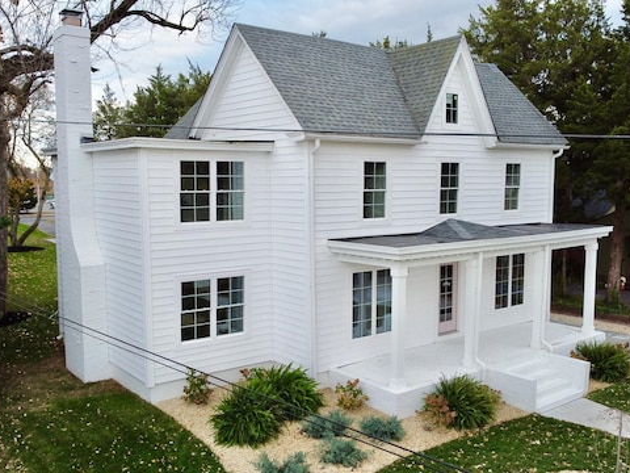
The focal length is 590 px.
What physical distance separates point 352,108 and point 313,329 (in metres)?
5.28

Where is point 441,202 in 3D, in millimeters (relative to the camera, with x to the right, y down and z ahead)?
(3308, -876, 15586)

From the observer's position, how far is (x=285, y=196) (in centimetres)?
1327

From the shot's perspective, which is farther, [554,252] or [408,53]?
[554,252]

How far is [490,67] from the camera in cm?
1971

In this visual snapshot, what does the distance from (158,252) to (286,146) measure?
3.65 metres

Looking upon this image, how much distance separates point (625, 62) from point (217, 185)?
16.5 m

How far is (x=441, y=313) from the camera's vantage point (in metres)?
16.1

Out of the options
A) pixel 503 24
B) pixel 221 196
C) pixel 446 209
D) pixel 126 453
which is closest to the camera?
pixel 126 453

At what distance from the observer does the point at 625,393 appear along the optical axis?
1374cm

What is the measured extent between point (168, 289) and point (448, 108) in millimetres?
8349

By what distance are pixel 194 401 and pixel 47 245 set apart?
24.6 m

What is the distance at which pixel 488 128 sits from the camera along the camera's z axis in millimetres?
15958

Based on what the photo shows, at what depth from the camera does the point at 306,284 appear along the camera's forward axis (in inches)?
507

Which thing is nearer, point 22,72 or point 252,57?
point 252,57

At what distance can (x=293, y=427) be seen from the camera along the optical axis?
11.3m

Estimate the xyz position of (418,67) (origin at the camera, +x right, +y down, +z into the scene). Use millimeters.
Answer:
(2705, -4436, 15656)

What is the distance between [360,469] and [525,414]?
4582 millimetres

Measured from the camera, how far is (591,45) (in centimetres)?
2314

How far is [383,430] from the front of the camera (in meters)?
11.0

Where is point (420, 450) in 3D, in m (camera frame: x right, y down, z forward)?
(1.90, 3.84, 10.73)

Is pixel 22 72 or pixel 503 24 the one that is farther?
pixel 503 24

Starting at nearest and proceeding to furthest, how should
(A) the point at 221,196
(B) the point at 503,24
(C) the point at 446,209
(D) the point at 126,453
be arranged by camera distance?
(D) the point at 126,453
(A) the point at 221,196
(C) the point at 446,209
(B) the point at 503,24
